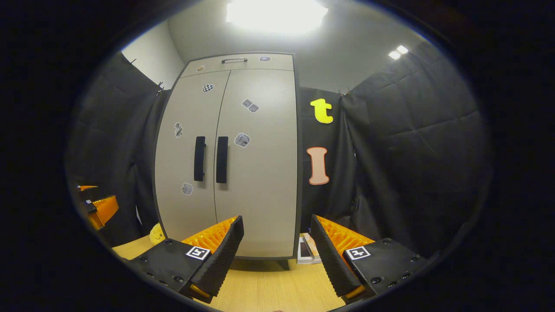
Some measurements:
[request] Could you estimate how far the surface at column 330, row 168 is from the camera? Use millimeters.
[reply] 986 millimeters
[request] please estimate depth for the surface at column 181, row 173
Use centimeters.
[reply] 39.9 centimeters
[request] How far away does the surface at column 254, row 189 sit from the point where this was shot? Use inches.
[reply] 15.5 inches
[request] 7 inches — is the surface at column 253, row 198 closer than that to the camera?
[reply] Nope
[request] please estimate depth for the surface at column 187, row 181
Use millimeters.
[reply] 400 millimeters
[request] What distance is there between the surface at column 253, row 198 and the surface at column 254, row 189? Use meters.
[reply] 0.030 meters
